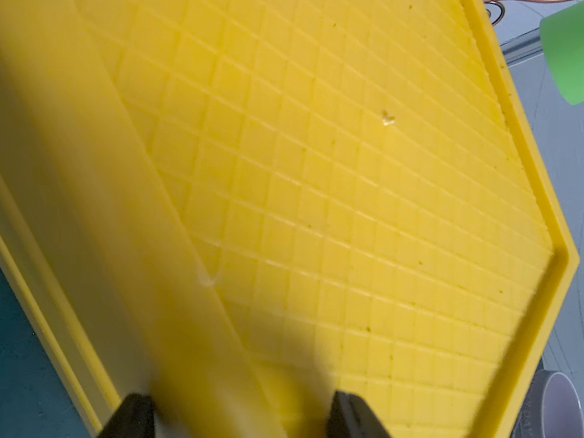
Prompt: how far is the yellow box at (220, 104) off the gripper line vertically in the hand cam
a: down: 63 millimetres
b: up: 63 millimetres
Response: b

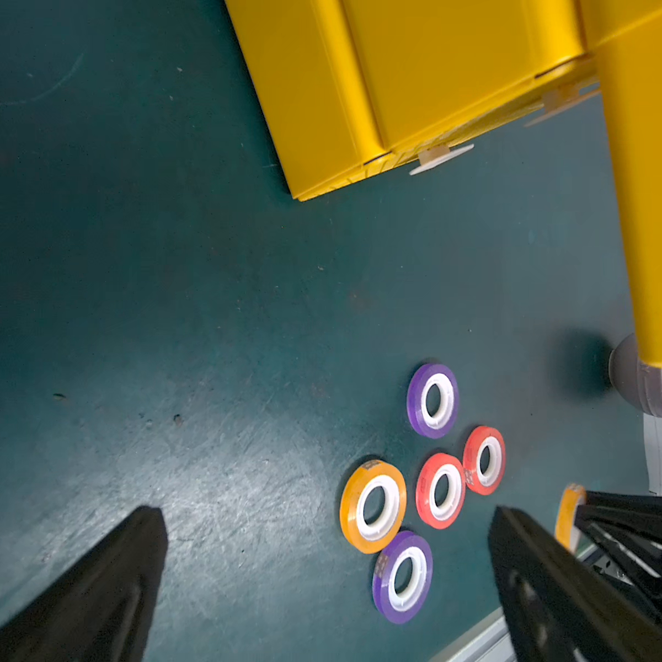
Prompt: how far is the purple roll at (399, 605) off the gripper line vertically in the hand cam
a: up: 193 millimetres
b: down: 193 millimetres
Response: b

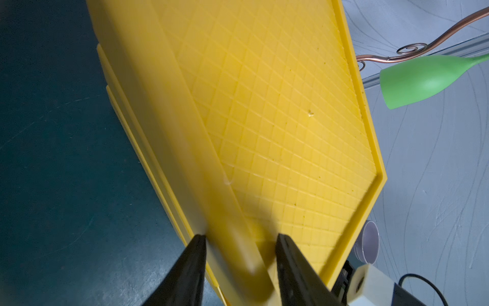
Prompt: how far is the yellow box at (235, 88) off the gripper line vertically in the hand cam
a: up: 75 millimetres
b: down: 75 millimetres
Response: a

